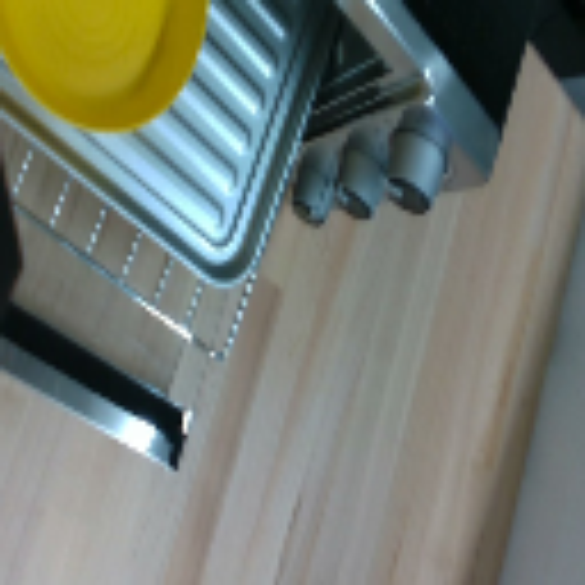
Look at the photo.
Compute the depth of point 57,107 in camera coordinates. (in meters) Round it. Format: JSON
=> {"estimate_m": 0.29}
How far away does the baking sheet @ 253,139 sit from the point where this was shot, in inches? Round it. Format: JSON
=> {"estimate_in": 15}
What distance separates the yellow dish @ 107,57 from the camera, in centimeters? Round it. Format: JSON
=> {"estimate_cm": 33}
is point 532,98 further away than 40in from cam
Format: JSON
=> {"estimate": false}
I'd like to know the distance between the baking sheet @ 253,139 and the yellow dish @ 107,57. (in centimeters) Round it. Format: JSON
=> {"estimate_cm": 10}
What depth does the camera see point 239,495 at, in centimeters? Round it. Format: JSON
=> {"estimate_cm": 49}
